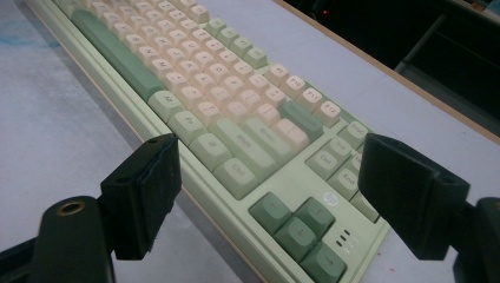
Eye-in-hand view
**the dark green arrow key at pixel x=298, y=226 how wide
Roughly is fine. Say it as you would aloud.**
Seventeen millimetres.

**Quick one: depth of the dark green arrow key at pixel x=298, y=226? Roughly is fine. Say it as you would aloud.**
One hundred thirty-six millimetres.

